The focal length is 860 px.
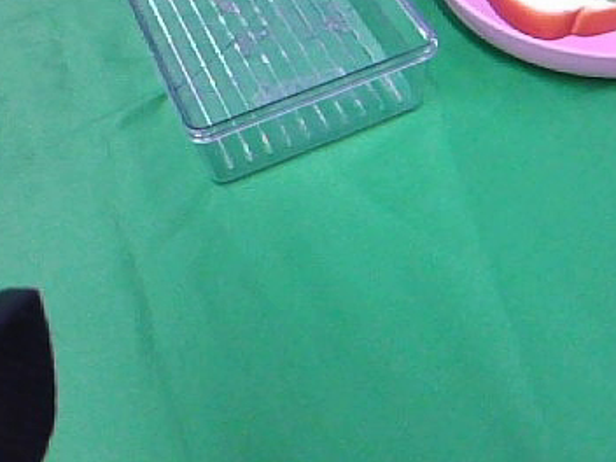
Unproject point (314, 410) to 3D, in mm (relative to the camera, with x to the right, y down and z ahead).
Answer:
(3, 74, 377)

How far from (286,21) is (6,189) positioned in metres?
0.181

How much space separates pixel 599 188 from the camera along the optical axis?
423 mm

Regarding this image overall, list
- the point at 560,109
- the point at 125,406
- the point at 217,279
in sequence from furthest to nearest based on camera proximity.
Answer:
1. the point at 560,109
2. the point at 217,279
3. the point at 125,406

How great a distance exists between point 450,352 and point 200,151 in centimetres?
15.0

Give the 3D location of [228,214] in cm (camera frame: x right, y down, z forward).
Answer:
(-3.9, -0.9, 43.5)

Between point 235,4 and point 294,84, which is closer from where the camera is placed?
point 294,84

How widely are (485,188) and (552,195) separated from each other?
33 millimetres

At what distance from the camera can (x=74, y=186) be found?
0.453m

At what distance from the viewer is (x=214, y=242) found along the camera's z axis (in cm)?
42.6

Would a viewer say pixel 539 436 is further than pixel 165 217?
No

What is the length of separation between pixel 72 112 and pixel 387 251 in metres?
0.195

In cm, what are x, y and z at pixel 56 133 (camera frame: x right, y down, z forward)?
(-13.5, -5.3, 47.3)

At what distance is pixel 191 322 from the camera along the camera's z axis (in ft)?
1.325

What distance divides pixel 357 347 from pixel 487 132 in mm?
138

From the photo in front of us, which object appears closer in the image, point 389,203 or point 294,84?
point 389,203

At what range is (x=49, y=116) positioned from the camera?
1.577 ft

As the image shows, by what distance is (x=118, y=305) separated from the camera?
0.412m

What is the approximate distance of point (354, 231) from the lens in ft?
1.385

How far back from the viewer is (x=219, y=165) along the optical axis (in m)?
0.435

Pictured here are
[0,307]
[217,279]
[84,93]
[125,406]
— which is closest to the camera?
[0,307]

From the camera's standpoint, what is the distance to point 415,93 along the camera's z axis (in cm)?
45.2

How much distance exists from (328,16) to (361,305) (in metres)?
0.192
